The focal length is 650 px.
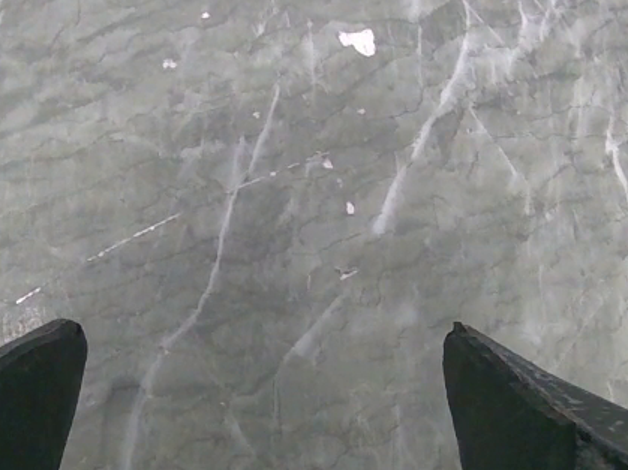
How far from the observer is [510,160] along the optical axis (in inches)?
8.21

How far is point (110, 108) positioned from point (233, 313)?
3.00 inches

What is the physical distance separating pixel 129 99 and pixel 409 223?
9.5 cm

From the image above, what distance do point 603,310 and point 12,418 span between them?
0.16 metres

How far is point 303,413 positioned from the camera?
0.17 metres

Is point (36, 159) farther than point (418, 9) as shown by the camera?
No

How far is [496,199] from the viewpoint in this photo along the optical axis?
20.3 centimetres

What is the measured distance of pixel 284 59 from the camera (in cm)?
21.3

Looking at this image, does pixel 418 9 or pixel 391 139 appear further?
pixel 418 9

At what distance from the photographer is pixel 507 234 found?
19.8cm

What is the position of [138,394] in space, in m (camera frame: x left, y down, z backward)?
(0.046, 0.042, -0.168)

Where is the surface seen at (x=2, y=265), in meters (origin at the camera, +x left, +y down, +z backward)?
(0.087, 0.009, -0.176)

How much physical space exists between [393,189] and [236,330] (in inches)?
2.55

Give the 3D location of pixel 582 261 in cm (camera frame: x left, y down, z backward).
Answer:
(-8.1, 0.8, -19.8)

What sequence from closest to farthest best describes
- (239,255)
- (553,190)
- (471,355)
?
(471,355) → (239,255) → (553,190)

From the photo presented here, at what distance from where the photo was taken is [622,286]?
196 mm

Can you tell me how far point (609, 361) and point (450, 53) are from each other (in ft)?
0.36

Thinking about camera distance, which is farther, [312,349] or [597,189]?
[597,189]

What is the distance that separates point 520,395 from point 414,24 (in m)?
0.16

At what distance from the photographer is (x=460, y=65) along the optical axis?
221 millimetres

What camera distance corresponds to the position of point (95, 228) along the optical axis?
0.602 ft

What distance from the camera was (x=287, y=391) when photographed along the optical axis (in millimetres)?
172

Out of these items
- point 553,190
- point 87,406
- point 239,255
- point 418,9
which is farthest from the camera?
point 418,9
